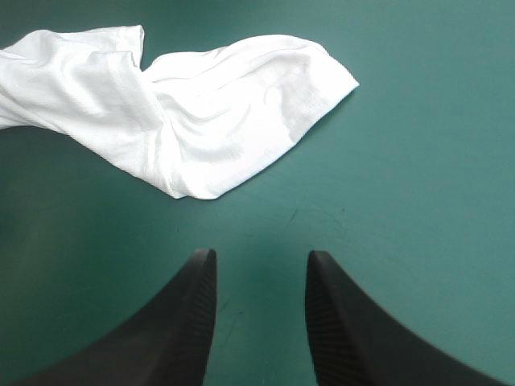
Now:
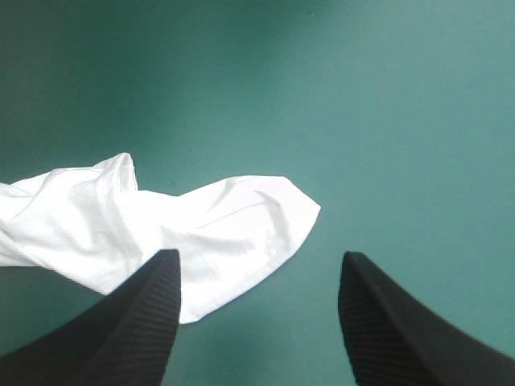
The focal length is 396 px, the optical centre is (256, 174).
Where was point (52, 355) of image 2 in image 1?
on the gripper
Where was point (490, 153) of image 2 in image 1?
out of view
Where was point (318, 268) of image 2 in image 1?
[427, 276]
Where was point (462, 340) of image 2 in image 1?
on the gripper
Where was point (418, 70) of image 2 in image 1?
out of view
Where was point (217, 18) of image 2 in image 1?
out of view
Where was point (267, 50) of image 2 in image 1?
out of view
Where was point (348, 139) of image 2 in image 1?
[491, 118]
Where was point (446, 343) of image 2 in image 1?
on the gripper
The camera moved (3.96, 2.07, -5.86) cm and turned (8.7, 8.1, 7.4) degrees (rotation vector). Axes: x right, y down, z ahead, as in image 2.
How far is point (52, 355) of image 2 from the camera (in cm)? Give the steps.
Same point in image 1: it moves with the camera, so can't triangulate
Estimated depth: about 6.7 cm
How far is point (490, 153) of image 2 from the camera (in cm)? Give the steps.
Same point in image 1: out of view, so can't triangulate
Estimated depth: about 40.0 cm
